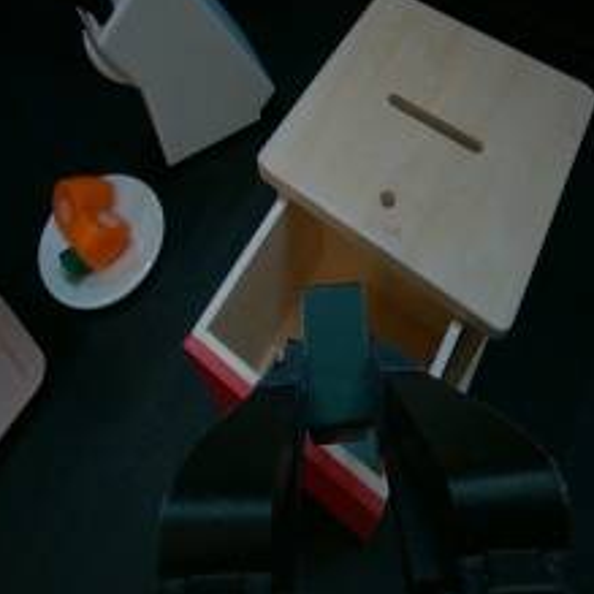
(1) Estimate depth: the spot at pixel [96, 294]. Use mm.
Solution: 353 millimetres
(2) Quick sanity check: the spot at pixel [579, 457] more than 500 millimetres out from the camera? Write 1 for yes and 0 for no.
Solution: 0
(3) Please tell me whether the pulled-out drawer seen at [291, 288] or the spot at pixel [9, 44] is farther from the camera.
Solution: The spot at pixel [9, 44]
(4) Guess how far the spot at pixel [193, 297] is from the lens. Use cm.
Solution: 35.8 centimetres
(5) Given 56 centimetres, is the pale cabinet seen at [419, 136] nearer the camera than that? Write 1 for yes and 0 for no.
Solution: 1
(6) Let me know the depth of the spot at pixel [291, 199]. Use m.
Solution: 0.249 metres
